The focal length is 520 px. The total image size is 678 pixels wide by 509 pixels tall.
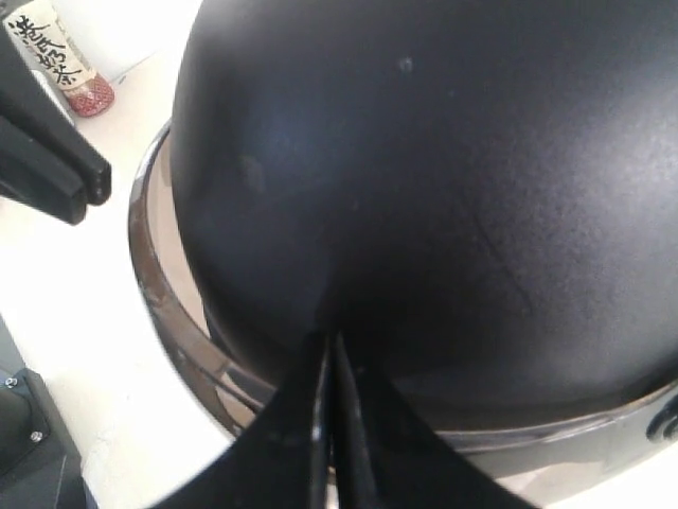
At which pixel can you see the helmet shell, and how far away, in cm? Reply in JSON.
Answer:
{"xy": [445, 180], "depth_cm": 10.1}

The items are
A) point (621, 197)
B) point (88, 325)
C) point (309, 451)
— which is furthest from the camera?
point (88, 325)

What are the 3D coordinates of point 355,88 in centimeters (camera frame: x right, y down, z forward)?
(0.4, -2.9, 10.4)

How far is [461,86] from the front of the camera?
0.098m

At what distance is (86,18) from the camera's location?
2.546 ft

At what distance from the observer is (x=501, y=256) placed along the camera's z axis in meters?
0.101

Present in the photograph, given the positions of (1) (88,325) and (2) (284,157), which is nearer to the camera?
(2) (284,157)

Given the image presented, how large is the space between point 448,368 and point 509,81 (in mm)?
58

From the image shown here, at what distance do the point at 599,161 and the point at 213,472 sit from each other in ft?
0.267

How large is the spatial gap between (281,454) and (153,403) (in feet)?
1.489

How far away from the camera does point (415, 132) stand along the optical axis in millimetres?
101

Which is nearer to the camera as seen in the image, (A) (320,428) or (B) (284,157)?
(A) (320,428)

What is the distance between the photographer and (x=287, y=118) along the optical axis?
11.0 centimetres

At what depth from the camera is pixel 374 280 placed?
0.109 meters

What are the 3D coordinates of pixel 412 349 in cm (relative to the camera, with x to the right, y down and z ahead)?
(1.6, 2.4, 11.0)

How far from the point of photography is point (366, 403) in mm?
86

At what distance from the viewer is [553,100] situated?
95 mm

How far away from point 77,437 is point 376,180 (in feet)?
1.565
